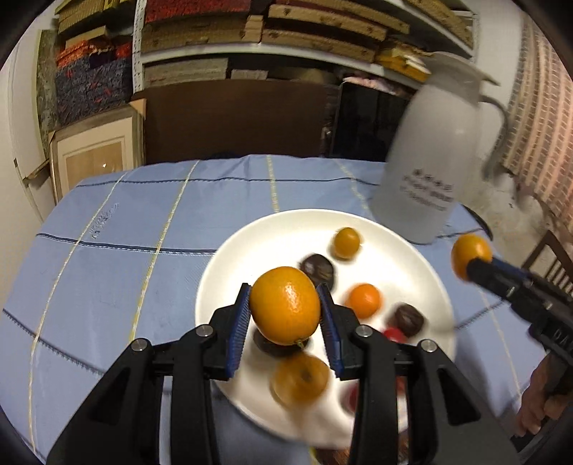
Q1. Order the orange fruit at (283, 300) and the white plate at (279, 239) by distance to the camera: which is closest?
A1. the orange fruit

Q2. nearer the camera? the blue cloth at (120, 223) or the tall white thermos jug at (432, 149)
A2. the tall white thermos jug

Q3. Estimate the true distance between the blue cloth at (120, 223) and the white plate at (279, 239). Use inches. A rough figure will do.
A3. roughly 10 inches

